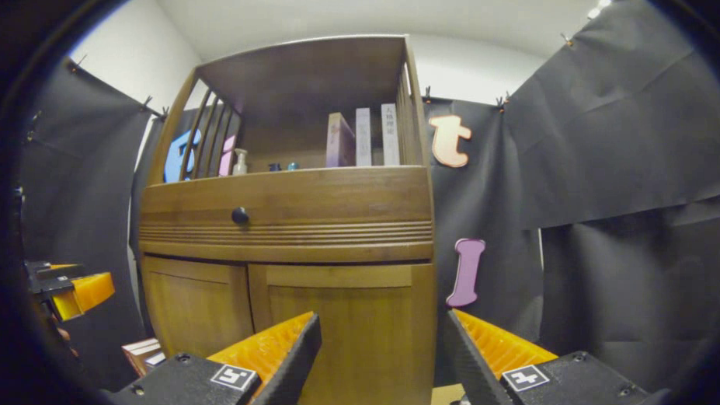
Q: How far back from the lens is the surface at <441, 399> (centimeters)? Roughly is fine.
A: Approx. 56 centimeters.
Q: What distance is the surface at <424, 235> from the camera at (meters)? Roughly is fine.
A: Approx. 0.32 meters.
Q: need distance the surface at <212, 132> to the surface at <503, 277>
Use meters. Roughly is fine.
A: Approx. 1.26 meters.
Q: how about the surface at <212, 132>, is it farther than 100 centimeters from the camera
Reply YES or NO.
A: NO.
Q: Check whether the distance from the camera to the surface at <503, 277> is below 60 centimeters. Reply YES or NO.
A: NO.
